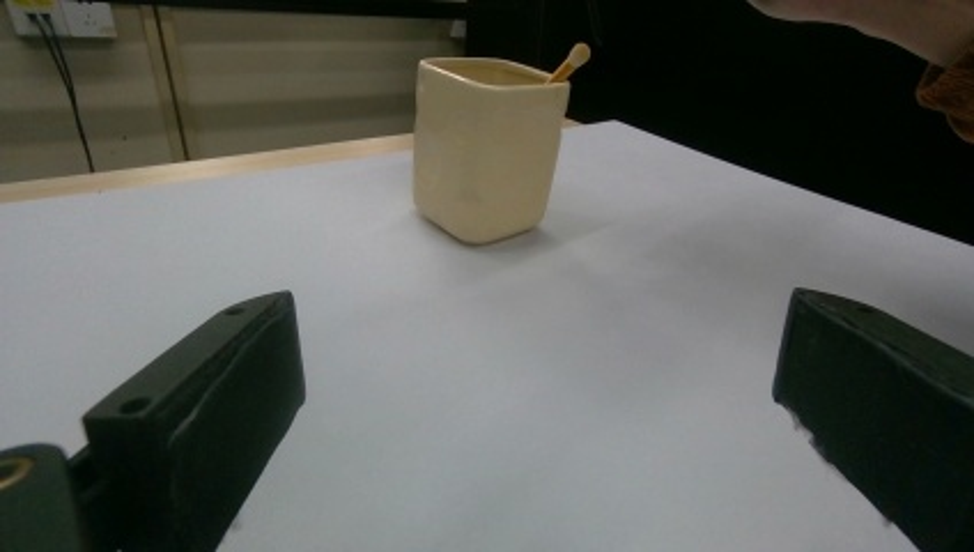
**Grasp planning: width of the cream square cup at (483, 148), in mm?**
98 millimetres

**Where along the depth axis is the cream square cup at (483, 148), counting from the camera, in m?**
0.307 metres

